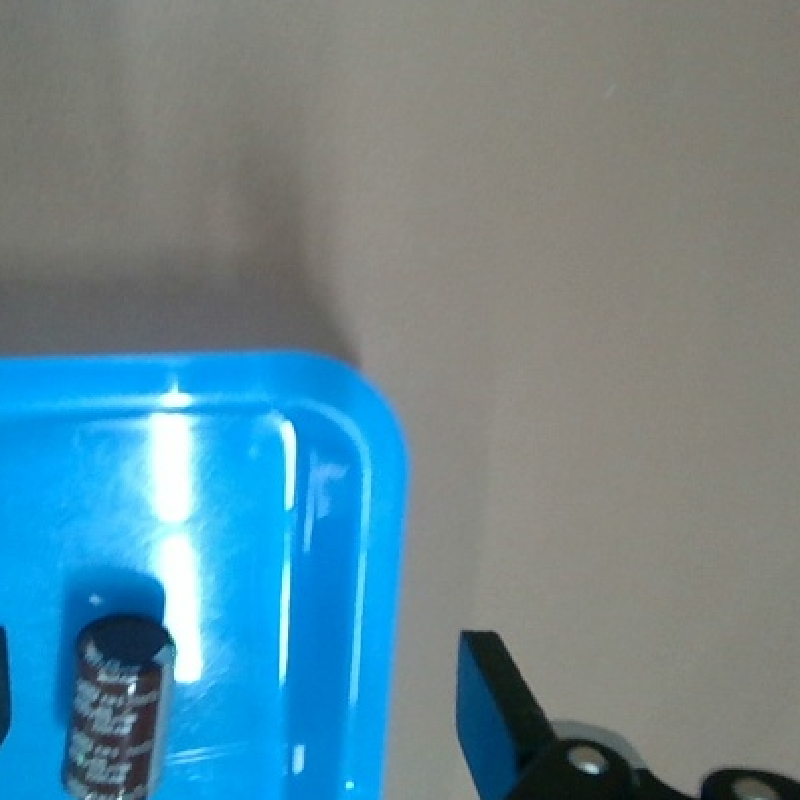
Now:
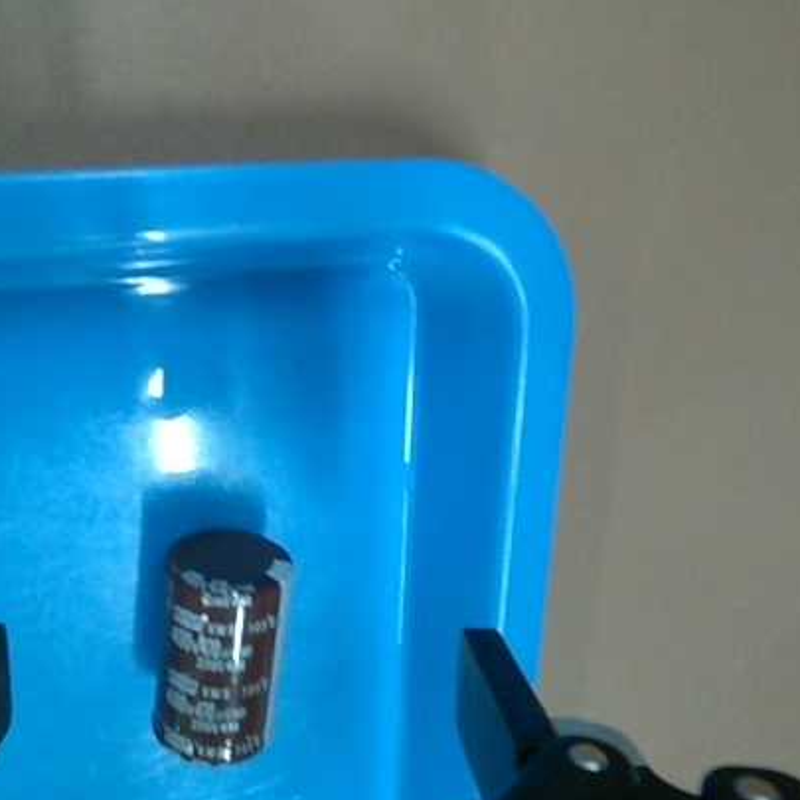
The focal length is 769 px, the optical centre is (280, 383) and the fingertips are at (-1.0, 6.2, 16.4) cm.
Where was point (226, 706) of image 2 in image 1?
[115, 762]
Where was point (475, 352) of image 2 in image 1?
[336, 493]
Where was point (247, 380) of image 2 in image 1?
[154, 498]
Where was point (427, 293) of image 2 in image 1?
[304, 440]
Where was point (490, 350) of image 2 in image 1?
[346, 495]
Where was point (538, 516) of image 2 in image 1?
[380, 629]
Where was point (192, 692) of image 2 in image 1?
[88, 749]
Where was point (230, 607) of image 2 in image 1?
[120, 683]
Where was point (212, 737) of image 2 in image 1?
[104, 787]
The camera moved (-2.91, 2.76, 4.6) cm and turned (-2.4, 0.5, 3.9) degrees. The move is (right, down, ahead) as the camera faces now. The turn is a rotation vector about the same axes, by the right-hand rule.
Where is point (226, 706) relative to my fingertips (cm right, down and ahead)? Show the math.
In image 1: (115, 762)
Lens distortion: small
With the camera's turn undone = (115, 762) rotated by (2.4, -0.5, -3.9) degrees = (136, 734)
Parallax in x = 136 - 226 = -90 px
Pixels from centre = 136 - 280 = -144 px
Depth = (focal length * move right - pixels from centre * move ahead) / parallax = (769 * (-2.91) - (-144) * 4.6) / (-90) = (-2237.79 - (-662.4)) / (-90) = -1575.39 / (-90) = 17.5 cm
Right of the camera = (x - centre x) * depth / focal length = (226 - 280) * 17.5 / 769 = -1.2 cm
Down from the camera = (y - centre y) * depth / focal length = (706 - 383) * 17.5 / 769 = 7.4 cm
Offset = (right, down, depth) - fingertips = (-1.2, 7.4, 17.5) - (-1.0, 6.2, 16.4) = (-0.2, 1.2, 1.1) cm
If I closed now, would that point be between the fingertips? maybe
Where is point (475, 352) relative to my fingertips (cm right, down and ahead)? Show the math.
In image 1: (336, 493)
Lens distortion: small
With the camera's turn undone = (336, 493) rotated by (2.4, -0.5, -3.9) degrees = (335, 456)
Parallax in x = 335 - 475 = -140 px
Pixels from centre = 335 - 280 = 55 px
Depth = (focal length * move right - pixels from centre * move ahead) / parallax = (769 * (-2.91) - 55 * 4.6) / (-140) = (-2237.79 - 253) / (-140) = -2490.79 / (-140) = 17.8 cm
Right of the camera = (x - centre x) * depth / focal length = (475 - 280) * 17.8 / 769 = 4.5 cm
Down from the camera = (y - centre y) * depth / focal length = (352 - 383) * 17.8 / 769 = -0.7 cm
Offset = (right, down, depth) - fingertips = (4.5, -0.7, 17.8) - (-1.0, 6.2, 16.4) = (5.5, -6.9, 1.4) cm
If I closed now, would that point be between the fingertips? no
